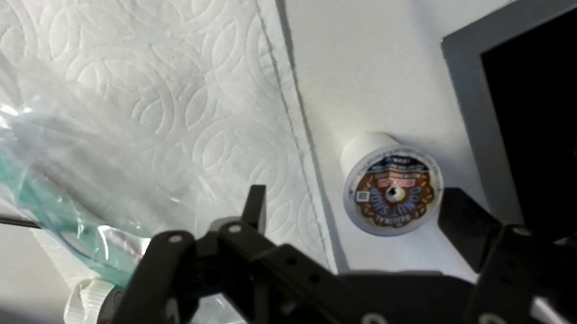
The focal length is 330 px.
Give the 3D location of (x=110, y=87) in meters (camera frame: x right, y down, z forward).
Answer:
(-0.096, -0.041, 0.177)

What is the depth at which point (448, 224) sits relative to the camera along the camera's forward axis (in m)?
0.15

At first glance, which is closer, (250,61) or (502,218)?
(250,61)

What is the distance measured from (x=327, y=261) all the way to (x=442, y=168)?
9.7cm

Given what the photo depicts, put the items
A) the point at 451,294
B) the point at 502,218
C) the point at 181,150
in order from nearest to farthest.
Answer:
the point at 451,294
the point at 181,150
the point at 502,218

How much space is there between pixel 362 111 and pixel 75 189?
0.583ft

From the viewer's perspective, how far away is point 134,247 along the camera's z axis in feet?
0.70

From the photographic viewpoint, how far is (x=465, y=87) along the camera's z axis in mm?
187

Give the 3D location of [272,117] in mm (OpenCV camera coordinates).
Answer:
(-11, -26, 188)

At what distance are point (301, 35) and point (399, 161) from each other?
0.270 feet

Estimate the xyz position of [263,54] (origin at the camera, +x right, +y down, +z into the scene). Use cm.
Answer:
(-1.5, -5.8, 17.4)

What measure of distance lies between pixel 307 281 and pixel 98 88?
0.16 m

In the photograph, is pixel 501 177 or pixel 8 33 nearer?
pixel 8 33

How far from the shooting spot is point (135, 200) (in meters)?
0.20

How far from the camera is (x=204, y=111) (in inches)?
7.30

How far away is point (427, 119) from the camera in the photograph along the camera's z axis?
195 millimetres

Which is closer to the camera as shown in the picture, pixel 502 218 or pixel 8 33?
pixel 8 33

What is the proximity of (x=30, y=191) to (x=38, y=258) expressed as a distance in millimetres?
54

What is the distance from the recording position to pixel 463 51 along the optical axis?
180 millimetres

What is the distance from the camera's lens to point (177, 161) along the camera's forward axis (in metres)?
0.20

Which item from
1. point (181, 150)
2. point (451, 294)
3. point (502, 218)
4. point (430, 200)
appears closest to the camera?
point (451, 294)

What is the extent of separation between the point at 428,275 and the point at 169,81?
153mm

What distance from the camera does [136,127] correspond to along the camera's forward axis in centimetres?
18.7
